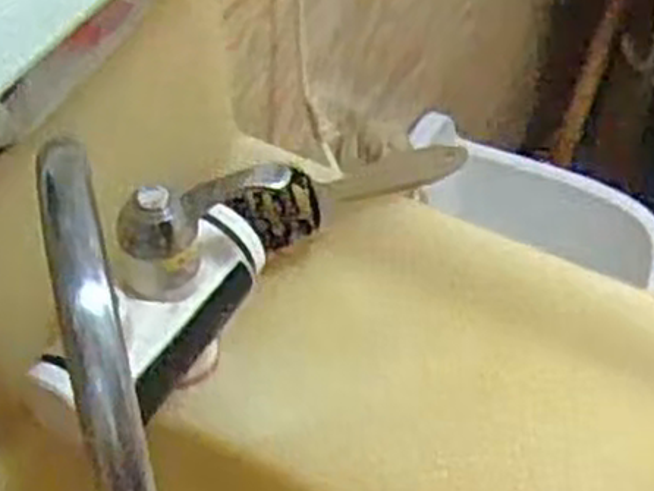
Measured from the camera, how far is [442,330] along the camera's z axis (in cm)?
73.3

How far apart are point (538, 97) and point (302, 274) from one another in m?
1.08

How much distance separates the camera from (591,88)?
172.6cm

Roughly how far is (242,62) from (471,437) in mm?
388

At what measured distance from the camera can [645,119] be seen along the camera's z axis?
173.8 centimetres

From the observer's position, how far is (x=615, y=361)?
2.343 feet

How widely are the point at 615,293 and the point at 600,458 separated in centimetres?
10.1

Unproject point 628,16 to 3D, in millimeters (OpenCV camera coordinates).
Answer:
(428, -325, 1608)

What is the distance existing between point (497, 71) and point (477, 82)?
34 millimetres

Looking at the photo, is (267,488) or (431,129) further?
(431,129)

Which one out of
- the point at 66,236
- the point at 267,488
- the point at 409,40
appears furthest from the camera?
the point at 409,40

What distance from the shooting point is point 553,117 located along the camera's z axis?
1766 mm

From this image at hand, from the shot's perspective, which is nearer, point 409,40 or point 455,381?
point 455,381

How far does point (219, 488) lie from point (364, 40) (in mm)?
691

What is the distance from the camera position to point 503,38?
5.284 feet

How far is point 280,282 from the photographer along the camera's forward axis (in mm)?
735

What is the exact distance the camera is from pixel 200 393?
71.3 centimetres

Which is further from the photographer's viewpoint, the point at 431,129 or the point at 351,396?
the point at 431,129

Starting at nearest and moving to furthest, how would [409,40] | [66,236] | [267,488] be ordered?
[66,236], [267,488], [409,40]

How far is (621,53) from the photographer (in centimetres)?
165.7

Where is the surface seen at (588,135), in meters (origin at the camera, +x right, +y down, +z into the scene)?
(0.411, -0.174, 1.790)

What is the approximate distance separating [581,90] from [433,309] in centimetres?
108.1

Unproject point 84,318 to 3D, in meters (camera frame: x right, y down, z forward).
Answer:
(-0.093, 0.028, 0.432)
